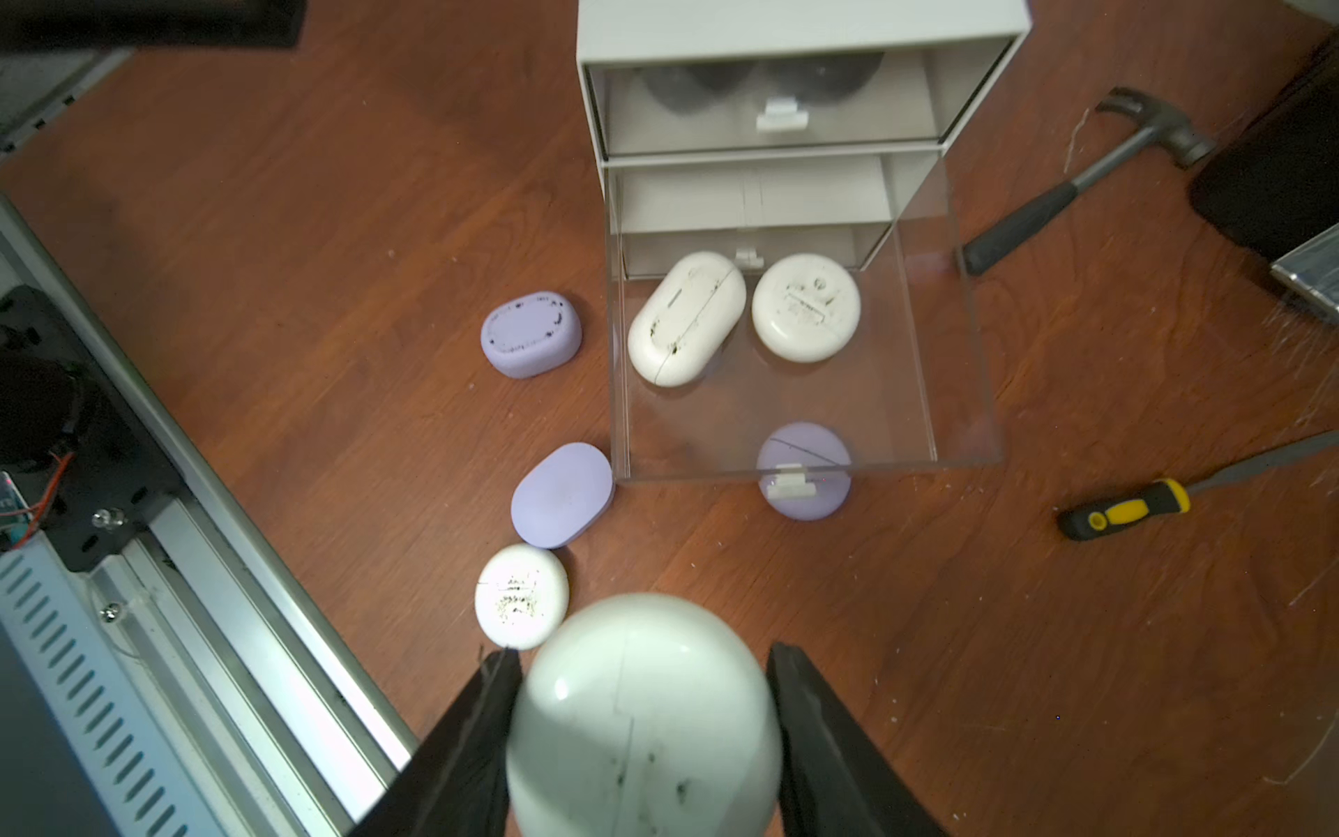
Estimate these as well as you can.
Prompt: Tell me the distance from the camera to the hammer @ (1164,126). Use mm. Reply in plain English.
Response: The range from the camera to the hammer @ (1164,126) is 293 mm.

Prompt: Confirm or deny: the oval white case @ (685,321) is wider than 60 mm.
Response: no

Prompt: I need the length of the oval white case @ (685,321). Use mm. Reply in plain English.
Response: In the real world, the longest dimension of the oval white case @ (685,321) is about 65 mm.

